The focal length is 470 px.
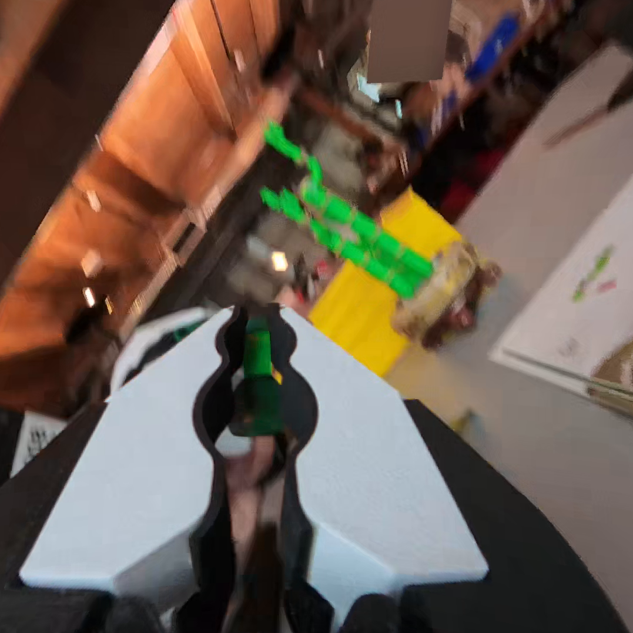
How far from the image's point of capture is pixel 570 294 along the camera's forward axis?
1.020 feet

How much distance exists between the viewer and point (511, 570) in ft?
0.216

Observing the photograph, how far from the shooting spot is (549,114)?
2.338 ft

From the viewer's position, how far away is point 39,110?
2792 mm

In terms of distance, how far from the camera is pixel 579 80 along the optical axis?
686 mm

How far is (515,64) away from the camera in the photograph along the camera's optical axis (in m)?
2.756

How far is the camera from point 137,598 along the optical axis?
2.32 inches

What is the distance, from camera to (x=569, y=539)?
184mm

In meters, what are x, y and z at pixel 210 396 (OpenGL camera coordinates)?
(-0.023, -0.018, -0.096)

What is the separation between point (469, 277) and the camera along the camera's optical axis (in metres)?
0.409
